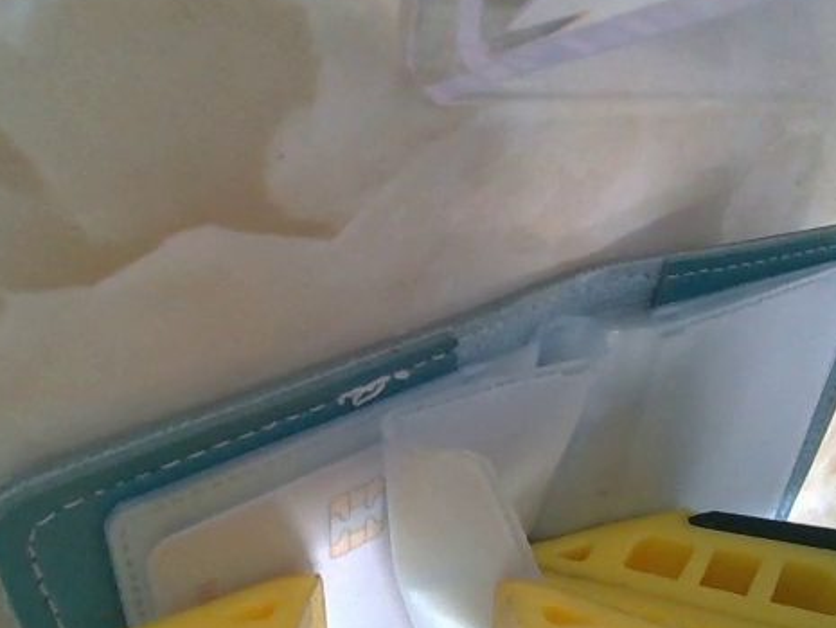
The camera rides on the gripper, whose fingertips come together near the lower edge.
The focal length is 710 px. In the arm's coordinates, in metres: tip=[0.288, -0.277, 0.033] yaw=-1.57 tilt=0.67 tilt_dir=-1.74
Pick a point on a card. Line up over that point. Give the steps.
Card: pixel (355, 529)
Going straight down, the gripper lands at: (365, 561)
Gap right in the picture ≈ -0.002 m
Gap up in the picture ≈ 0.007 m
Picture right, in the arm's axes = (cos(yaw), sin(yaw)) = (cos(-1.57), sin(-1.57)) = (0.001, -1.000)
Picture up, in the arm's axes = (-sin(yaw), cos(yaw)) = (1.000, 0.001)
Move = gap right · picture right + gap up · picture up = -0.002 · (0.001, -1.000) + 0.007 · (1.000, 0.001) = (0.007, 0.002) m
New position = tip + move = (0.288, -0.277) + (0.007, 0.002) = (0.295, -0.275) m
Distance to move = √(0.007² + 0.002²) = 0.007 m
Already lined up (within 0.02 m)? 0.007 < 0.02, so yes
